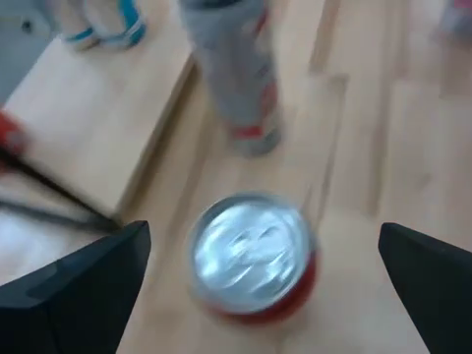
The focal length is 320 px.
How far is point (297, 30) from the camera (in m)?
0.381
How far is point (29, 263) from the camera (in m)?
0.300
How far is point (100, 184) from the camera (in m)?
0.271
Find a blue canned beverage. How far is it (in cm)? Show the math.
Position in the image: (114, 18)
Edge pixels: (91, 24), (145, 24)
Size in the image = 145 - 91 = 54 px
Actual size ≈ 5.5 cm
Distance = focal length · actual size / size in the image = 320 · 5.5 / 54 = 32.6 cm
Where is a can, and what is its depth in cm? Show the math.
Position in the image: (255, 252)
Edge pixels: (254, 193), (254, 323)
Size in the image = 323 - 193 = 130 px
Actual size ≈ 5.8 cm
Distance = focal length · actual size / size in the image = 320 · 5.8 / 130 = 14.3 cm
